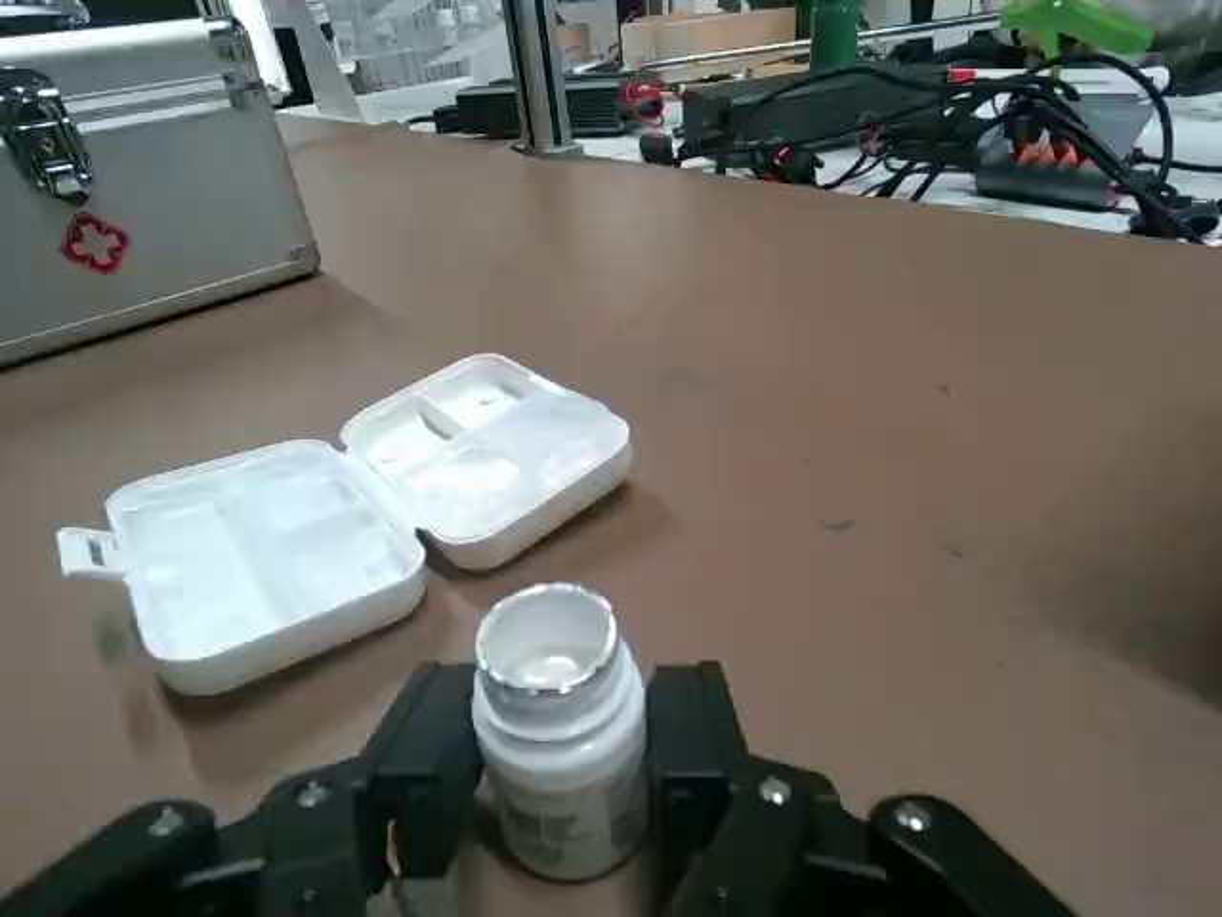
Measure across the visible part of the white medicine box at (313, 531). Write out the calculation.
True size ≈ 15.3 cm
Opposite edges: (133, 605), (610, 411)
Size in the image = √((610 - 133)² + (605 - 411)²) = 515 px
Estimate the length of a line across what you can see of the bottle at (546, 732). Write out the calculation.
True size ≈ 2.8 cm
Opposite edges: (478, 734), (644, 730)
Size in the image = √((644 - 478)² + (734 - 730)²) = 166 px
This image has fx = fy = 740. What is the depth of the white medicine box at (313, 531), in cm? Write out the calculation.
Depth = focal length × true size / size in the image = 740 × 15.3 / 515 = 22.0 cm
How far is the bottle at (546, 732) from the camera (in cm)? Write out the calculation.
Depth = focal length × true size / size in the image = 740 × 2.8 / 166 = 12.5 cm
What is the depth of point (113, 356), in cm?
42.9
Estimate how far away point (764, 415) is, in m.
0.30
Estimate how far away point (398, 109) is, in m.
1.37
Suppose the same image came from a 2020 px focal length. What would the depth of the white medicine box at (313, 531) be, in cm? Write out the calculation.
Depth = focal length × true size / size in the image = 2020 × 15.3 / 515 = 60.0 cm
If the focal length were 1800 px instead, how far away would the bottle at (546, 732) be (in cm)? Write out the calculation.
Depth = focal length × true size / size in the image = 1800 × 2.8 / 166 = 30.4 cm
